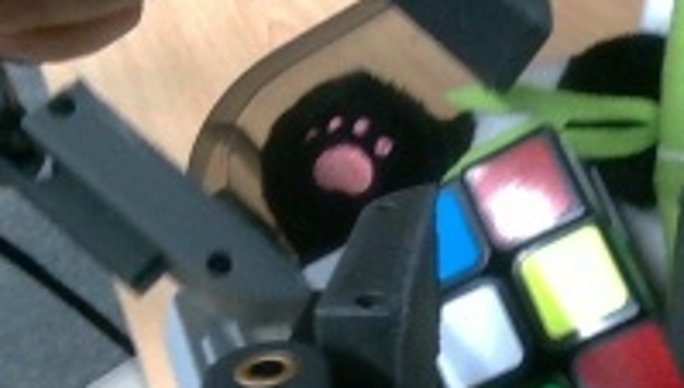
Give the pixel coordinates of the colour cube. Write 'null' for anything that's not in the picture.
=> 531,334
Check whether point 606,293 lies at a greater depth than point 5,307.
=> no
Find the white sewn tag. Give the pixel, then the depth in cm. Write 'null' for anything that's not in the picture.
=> null
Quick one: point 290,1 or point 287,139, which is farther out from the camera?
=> point 290,1
